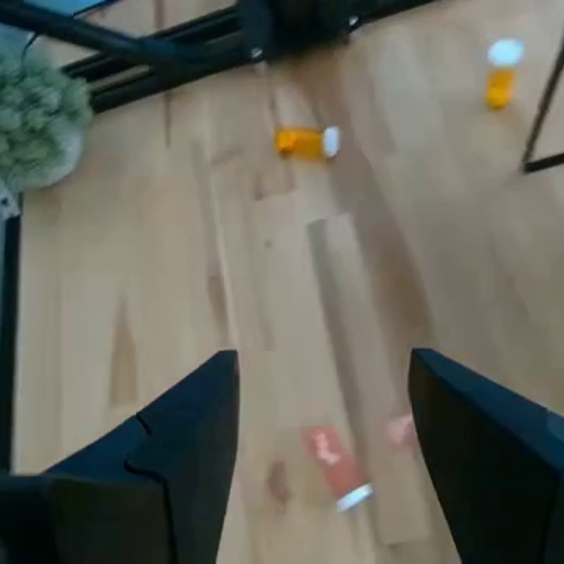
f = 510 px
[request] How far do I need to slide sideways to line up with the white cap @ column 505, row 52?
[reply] 17.7 cm to the right
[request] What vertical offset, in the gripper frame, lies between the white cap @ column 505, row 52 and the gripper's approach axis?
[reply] 8.9 cm up
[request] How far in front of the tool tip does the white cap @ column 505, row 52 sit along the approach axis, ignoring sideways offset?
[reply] 37.7 cm
